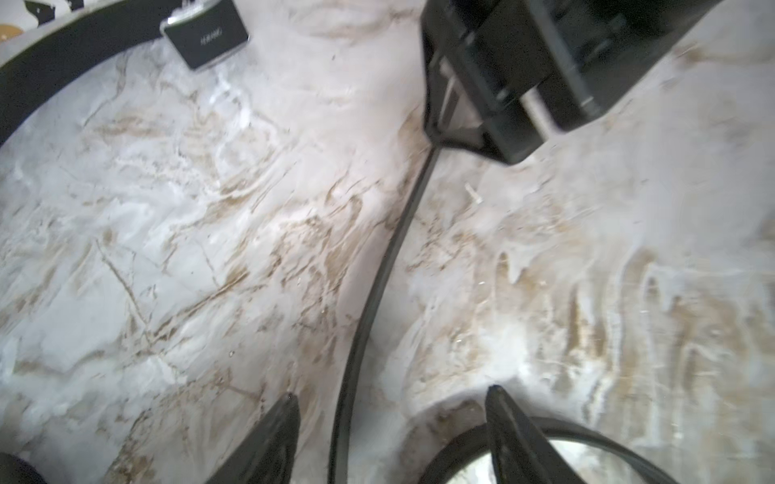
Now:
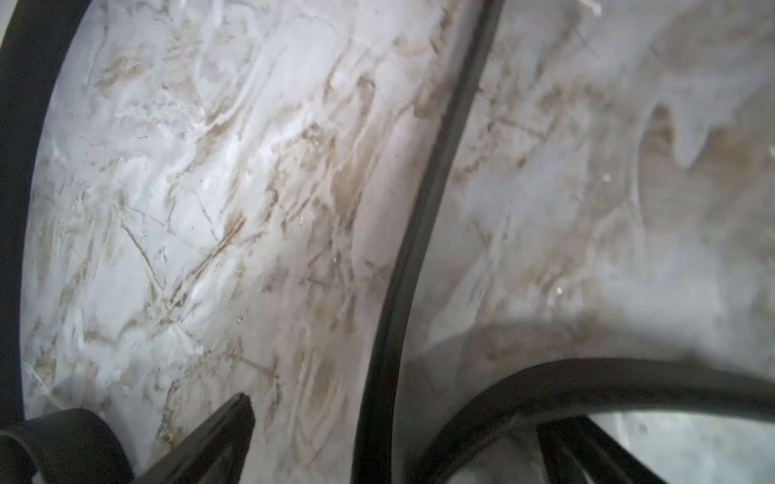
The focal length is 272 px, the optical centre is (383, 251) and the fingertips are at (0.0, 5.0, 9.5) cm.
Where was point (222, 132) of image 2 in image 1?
[236, 203]
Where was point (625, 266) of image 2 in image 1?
[489, 329]
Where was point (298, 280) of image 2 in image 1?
[291, 324]
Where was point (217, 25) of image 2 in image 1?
[242, 127]
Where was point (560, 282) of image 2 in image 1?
[459, 336]
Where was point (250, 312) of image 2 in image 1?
[243, 347]
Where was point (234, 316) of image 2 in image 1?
[226, 350]
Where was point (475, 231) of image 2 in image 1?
[417, 302]
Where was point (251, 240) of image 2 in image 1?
[252, 289]
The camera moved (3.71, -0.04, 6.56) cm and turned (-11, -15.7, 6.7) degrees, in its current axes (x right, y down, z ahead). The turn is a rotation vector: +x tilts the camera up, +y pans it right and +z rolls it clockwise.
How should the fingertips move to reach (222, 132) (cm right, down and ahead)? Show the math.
In image 1: (236, 203)
Lens distortion: small
Corrected for the turn = (236, 203) rotated by (11, 15.7, -6.7) degrees = (310, 167)
Parallax in x = 310 - 222 = 88 px
Pixels from centre = 310 - 383 = -73 px
Depth = (focal length * move right - pixels from centre * move ahead) / parallax = (272 * 3.71 - (-73) * 6.56) / 88 = (1009.12 - (-478.88)) / 88 = 1488 / 88 = 16.9 cm
Right of the camera: about -10.0 cm
Down from the camera: about -6.9 cm
From the fingertips = (right, down, depth) - fingertips = (-10.0, -6.9, 16.9) - (0.0, 5.0, 9.5) = (-10.0, -11.9, 7.4) cm
Would closing now pinch that exact spot? no
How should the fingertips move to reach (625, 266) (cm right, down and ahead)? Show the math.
In image 1: (489, 329)
Lens distortion: small
Corrected for the turn = (489, 329) rotated by (11, 15.7, -6.7) degrees = (589, 264)
Parallax in x = 589 - 625 = -36 px
Pixels from centre = 589 - 383 = 206 px
Depth = (focal length * move right - pixels from centre * move ahead) / parallax = (272 * 3.71 - 206 * 6.56) / (-36) = (1009.12 - 1351.36) / (-36) = -342.24 / (-36) = 9.5 cm
Right of the camera = (x - centre x) * depth / focal length = (625 - 383) * 9.5 / 272 = 8.5 cm
Down from the camera = (y - centre y) * depth / focal length = (266 - 251) * 9.5 / 272 = 0.5 cm
From the fingertips = (right, down, depth) - fingertips = (8.5, 0.5, 9.5) - (0.0, 5.0, 9.5) = (8.5, -4.5, 0.0) cm
Would closing now pinch that exact spot? no
